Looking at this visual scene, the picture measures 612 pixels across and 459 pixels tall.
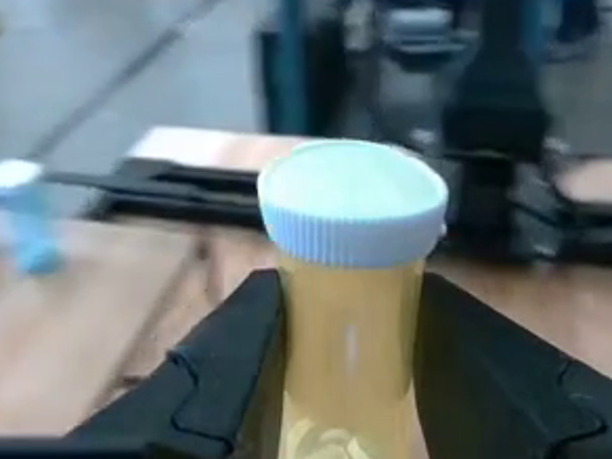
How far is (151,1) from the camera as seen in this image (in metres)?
4.038

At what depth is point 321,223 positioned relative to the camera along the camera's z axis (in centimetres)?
8.3

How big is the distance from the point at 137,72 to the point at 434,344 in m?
3.261

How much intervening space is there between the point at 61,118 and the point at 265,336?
9.664 feet

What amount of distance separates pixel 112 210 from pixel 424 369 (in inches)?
24.90

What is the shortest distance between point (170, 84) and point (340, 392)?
3059 mm

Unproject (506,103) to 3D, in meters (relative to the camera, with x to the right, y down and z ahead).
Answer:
(0.159, -0.100, 0.536)

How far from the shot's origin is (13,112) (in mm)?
2890

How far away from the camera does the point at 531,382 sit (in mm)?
71

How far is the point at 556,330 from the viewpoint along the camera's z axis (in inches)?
20.67

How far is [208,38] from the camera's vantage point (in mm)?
3476

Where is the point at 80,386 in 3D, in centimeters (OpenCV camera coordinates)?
(-10.3, 7.2, 31.4)

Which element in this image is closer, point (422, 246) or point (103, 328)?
point (422, 246)

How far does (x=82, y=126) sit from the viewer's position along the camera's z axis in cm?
273.4

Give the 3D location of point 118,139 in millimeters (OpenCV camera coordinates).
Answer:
(-726, -350, 2598)

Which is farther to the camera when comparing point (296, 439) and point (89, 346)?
point (89, 346)

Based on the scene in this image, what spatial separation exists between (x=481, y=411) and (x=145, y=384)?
3.7cm

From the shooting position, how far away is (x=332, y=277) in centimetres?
8.7

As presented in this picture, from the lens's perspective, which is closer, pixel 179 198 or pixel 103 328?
pixel 103 328

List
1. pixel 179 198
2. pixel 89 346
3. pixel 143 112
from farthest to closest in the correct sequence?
pixel 143 112
pixel 179 198
pixel 89 346

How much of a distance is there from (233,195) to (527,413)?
621mm

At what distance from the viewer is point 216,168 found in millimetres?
718

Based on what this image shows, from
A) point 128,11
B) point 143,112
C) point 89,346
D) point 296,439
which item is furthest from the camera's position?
point 128,11
